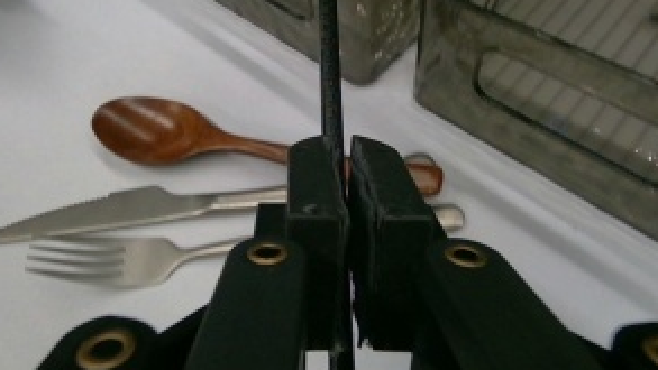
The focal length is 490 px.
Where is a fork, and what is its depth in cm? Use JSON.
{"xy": [93, 259], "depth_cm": 23.1}
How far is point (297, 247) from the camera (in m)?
0.07
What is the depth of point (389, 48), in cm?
26.1
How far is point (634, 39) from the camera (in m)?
0.26
